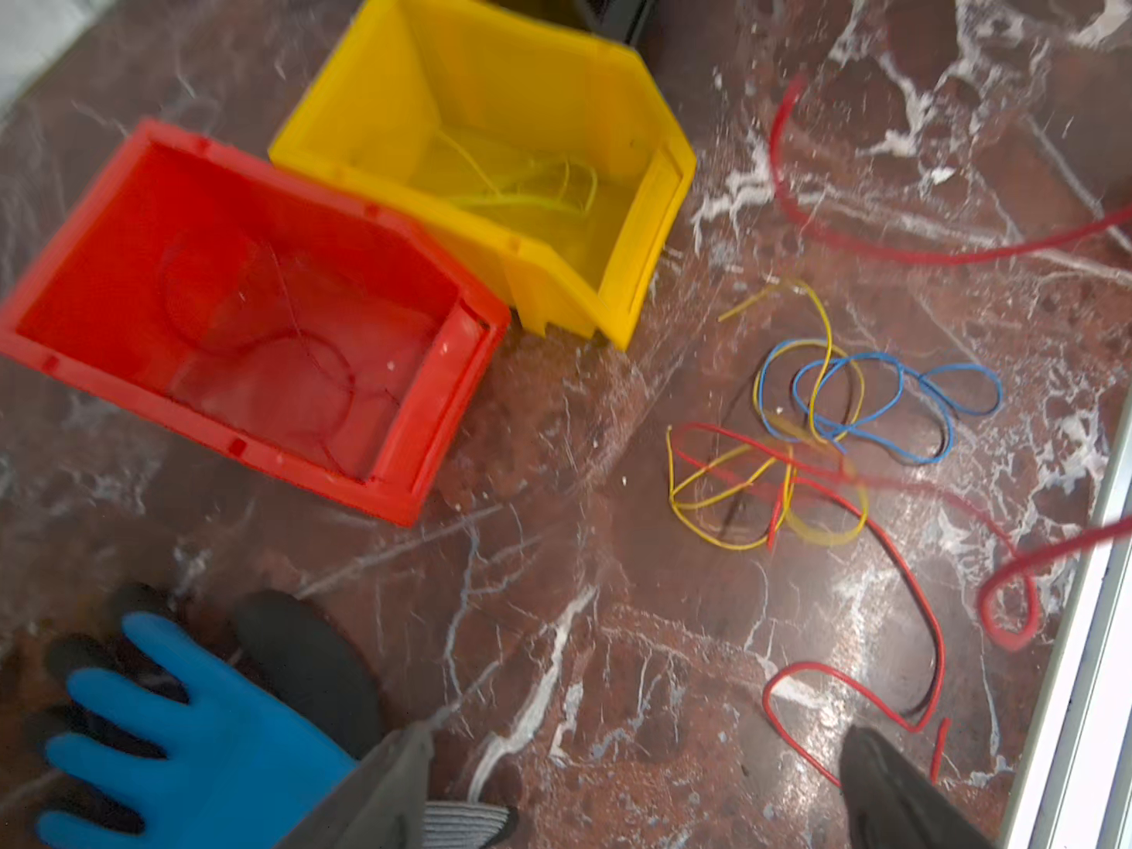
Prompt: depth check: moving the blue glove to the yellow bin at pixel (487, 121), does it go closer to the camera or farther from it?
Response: farther

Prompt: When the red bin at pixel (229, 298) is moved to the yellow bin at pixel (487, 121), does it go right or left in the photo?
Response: right

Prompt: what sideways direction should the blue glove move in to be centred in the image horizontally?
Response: right

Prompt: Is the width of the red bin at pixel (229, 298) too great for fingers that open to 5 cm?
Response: yes

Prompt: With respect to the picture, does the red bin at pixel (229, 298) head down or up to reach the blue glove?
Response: down

